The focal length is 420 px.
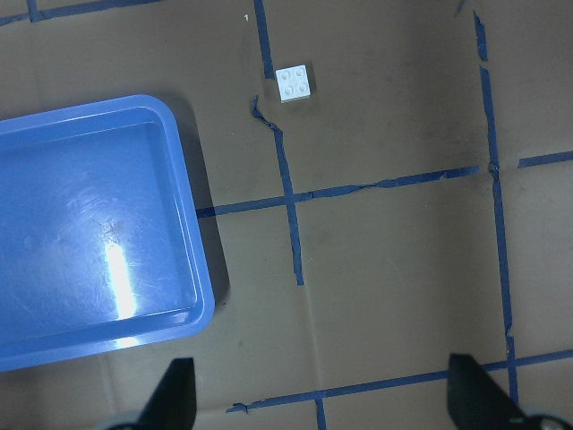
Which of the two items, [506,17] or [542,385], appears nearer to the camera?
[506,17]

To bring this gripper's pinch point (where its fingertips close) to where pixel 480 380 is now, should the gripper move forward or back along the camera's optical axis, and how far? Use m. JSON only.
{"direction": "back", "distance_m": 0.036}

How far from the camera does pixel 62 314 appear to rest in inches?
18.95

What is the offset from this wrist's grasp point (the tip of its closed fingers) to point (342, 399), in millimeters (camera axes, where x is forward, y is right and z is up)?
(340, 53, -163)

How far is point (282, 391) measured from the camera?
1.633ft

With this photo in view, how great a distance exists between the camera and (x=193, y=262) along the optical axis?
1.495 feet

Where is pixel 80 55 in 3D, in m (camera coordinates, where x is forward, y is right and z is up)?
(0.450, -0.226, 0.172)

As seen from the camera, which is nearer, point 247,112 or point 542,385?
point 247,112

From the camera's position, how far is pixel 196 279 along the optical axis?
46.1 cm

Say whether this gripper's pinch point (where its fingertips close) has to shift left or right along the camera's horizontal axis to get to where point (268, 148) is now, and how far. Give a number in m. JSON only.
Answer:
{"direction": "left", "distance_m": 0.034}

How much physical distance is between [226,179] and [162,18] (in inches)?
7.29

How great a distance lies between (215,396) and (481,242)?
1.186 feet

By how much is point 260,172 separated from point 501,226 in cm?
28.4

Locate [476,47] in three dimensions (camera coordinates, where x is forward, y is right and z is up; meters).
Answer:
(0.457, 0.207, 0.184)

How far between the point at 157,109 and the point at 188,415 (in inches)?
13.89

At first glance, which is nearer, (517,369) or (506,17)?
(506,17)

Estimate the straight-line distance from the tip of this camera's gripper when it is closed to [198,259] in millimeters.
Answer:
307

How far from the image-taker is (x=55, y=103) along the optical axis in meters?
0.46

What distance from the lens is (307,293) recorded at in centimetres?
48.4

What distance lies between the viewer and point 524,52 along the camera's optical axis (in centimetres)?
45.8

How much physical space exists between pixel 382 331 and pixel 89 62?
17.63 inches

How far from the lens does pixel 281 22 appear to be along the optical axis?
0.45 m

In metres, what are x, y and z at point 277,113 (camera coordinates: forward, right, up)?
(0.461, -0.013, 0.113)

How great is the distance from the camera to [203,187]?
46.8 cm

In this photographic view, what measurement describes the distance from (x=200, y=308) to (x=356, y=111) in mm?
278
